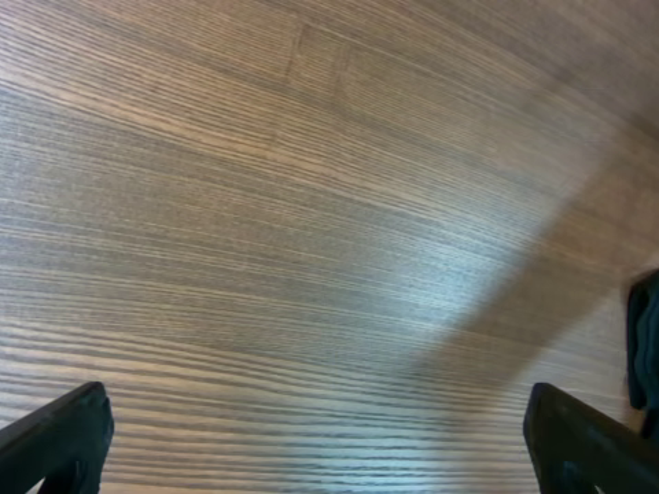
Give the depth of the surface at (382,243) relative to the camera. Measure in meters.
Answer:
0.332 m
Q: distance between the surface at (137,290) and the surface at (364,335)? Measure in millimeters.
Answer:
162 mm
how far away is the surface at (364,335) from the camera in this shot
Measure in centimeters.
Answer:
33.3 cm
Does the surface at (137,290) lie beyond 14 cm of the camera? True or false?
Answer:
True
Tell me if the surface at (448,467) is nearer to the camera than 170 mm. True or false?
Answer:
False
